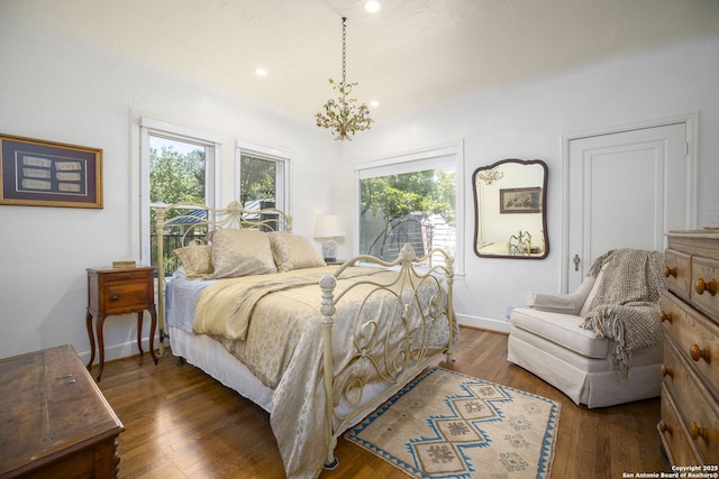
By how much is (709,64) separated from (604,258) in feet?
5.72

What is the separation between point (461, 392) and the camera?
2160mm

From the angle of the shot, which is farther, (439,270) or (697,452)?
(439,270)

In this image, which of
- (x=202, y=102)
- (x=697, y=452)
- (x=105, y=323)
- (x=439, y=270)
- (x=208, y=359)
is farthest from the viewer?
(x=439, y=270)

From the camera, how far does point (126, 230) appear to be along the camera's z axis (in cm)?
281

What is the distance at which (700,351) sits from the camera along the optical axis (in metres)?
1.07

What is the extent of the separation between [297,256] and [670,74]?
3.72 metres

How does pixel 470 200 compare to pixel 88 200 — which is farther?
pixel 470 200

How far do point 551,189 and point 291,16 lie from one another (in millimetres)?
2871

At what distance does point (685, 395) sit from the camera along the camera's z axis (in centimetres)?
120

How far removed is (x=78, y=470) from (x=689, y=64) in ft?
14.5

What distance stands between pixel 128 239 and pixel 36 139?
959 mm

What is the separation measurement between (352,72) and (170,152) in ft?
6.60

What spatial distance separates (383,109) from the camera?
13.0 ft

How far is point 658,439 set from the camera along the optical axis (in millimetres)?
1652

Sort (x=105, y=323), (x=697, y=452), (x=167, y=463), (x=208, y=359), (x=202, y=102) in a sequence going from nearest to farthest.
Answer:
(x=697, y=452) → (x=167, y=463) → (x=208, y=359) → (x=105, y=323) → (x=202, y=102)

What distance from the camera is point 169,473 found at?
4.70ft

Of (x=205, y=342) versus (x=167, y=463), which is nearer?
(x=167, y=463)

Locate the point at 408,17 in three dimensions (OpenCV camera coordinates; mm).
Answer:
(357, -1626, 2260)

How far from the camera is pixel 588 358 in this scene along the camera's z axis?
78.3 inches

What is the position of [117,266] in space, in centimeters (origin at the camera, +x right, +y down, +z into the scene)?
(-202, 23, 258)

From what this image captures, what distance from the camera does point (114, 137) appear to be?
8.95 ft

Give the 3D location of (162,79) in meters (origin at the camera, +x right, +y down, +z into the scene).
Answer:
(-1.92, -1.56, 3.01)
